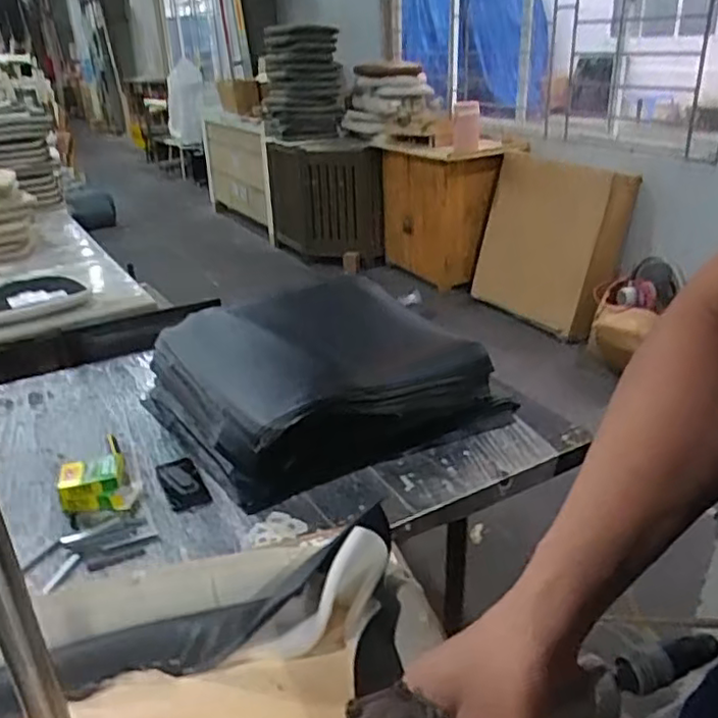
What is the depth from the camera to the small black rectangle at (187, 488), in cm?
138.7
